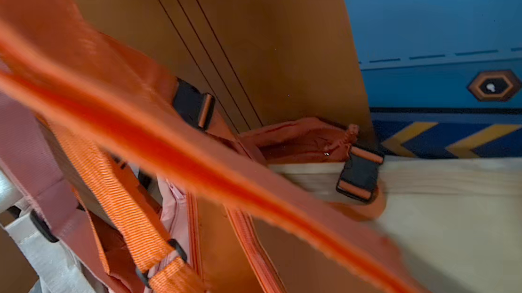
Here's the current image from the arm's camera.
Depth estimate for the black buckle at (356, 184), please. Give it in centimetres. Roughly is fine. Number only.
39
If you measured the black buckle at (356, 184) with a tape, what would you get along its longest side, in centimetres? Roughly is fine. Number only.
6
